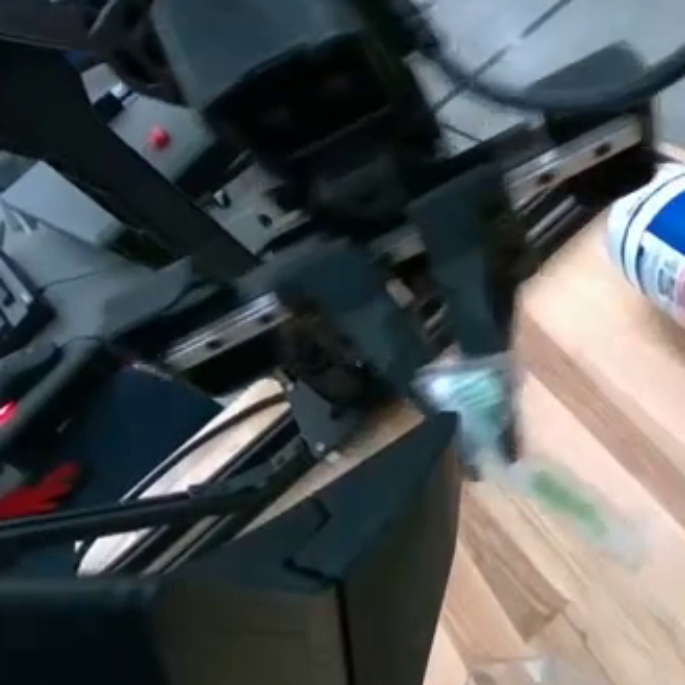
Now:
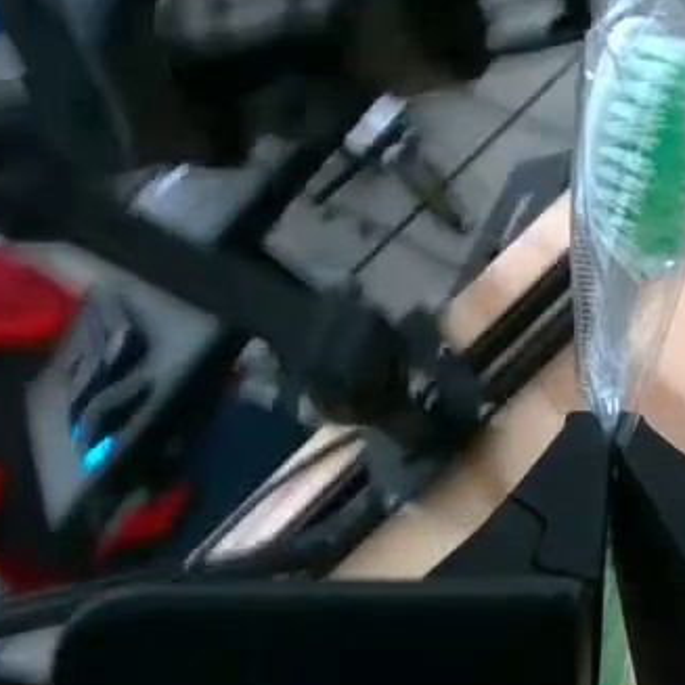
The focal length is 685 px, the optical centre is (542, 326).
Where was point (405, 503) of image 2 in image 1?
[330, 453]
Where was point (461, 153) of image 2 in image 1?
hidden
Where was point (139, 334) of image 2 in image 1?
[44, 301]
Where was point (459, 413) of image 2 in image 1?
[384, 374]
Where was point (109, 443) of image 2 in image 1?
[16, 405]
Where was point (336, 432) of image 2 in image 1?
[260, 395]
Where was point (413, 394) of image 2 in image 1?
[345, 353]
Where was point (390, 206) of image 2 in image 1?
hidden
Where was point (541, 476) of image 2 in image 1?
on the gripper
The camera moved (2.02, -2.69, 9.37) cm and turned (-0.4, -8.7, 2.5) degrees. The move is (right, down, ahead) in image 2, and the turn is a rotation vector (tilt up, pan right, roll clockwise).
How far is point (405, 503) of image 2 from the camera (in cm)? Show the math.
Same point in image 1: (330, 453)
Lens distortion: small
With the camera's turn undone = (330, 453) rotated by (0.4, 8.7, -2.5) degrees = (445, 450)
Parallax in y = 450 - 503 = -53 px
Pixels from centre = 450 - 326 = 124 px
Depth = (focal length * move down - pixels from centre * move ahead) / parallax = (685 * (-2.69) - 124 * 9.37) / (-53) = (-1842.65 - 1161.88) / (-53) = -3004.53 / (-53) = 56.7 cm
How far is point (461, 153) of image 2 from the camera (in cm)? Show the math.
Same point in image 1: hidden, so can't triangulate
Depth by eye ~ 297.8 cm
